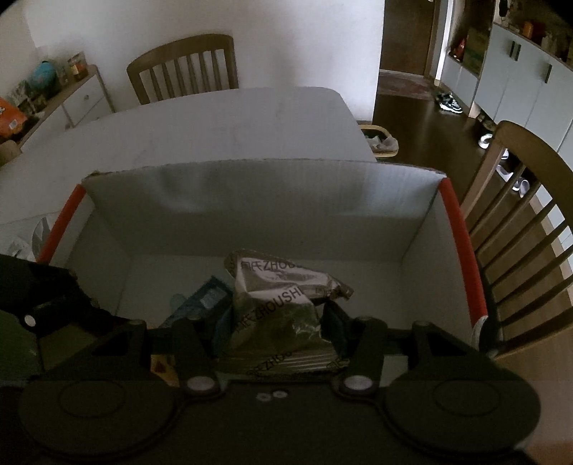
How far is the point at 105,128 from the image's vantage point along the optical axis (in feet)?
1.380

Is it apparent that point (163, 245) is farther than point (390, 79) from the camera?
No

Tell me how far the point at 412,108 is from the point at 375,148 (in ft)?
3.750

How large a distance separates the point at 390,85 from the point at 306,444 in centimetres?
249.3

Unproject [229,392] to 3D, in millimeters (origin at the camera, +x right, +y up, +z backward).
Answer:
(-12, -34, -55)

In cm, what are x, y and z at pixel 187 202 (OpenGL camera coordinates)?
(-6.4, 3.0, -17.5)

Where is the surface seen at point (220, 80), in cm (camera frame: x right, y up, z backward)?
(-24.0, 66.2, -90.3)

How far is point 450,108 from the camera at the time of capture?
5.333ft

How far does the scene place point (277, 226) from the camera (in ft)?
0.624

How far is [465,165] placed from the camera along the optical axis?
133.6cm

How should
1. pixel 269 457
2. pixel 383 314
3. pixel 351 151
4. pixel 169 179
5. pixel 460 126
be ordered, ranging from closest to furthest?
1. pixel 269 457
2. pixel 169 179
3. pixel 383 314
4. pixel 351 151
5. pixel 460 126

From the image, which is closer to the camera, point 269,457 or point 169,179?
point 269,457

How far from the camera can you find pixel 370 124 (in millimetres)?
1125

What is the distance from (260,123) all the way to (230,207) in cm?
23.3

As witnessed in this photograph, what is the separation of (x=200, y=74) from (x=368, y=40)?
0.676m

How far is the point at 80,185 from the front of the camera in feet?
0.542

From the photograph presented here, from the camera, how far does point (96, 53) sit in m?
0.714

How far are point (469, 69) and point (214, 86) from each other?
1.999 metres

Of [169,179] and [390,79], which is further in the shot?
[390,79]

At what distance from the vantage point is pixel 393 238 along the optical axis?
7.37 inches

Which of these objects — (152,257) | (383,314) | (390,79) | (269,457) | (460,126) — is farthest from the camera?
(390,79)

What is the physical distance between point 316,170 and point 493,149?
53.1 cm

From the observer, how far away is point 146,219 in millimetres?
190
